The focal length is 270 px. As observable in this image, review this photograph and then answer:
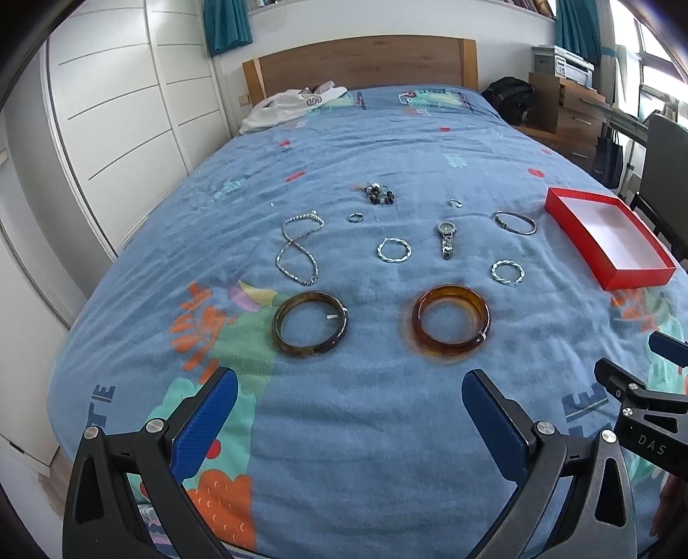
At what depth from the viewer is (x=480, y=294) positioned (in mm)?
250

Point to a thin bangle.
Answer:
[514, 222]

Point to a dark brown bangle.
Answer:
(310,323)

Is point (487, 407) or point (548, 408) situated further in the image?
point (548, 408)

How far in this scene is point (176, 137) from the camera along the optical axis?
1.057 m

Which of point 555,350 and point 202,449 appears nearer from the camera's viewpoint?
point 202,449

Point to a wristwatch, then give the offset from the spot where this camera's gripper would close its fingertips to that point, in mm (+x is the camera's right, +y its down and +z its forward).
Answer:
(446, 238), offset (124, -103, 184)

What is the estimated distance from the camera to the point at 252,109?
59.76 inches

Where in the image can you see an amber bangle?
(450, 319)

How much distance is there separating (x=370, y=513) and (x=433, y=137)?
0.815 meters

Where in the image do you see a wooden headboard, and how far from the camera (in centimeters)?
[360,64], 123.2 centimeters

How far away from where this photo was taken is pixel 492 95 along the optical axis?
1174mm

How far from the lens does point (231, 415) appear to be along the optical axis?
0.205 meters

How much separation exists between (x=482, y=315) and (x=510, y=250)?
11.6cm

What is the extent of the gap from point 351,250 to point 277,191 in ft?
0.840

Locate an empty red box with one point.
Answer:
(610, 235)

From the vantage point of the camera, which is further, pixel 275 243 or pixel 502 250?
pixel 275 243

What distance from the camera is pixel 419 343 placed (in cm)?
23.2

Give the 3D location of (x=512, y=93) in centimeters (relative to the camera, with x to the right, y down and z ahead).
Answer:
(102.2, -125.2, 106.0)

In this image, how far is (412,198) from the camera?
0.387 metres

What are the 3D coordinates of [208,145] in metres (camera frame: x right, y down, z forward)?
(-0.933, -0.979, 1.382)

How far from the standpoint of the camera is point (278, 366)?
0.233 m

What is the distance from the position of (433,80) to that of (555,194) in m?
1.566
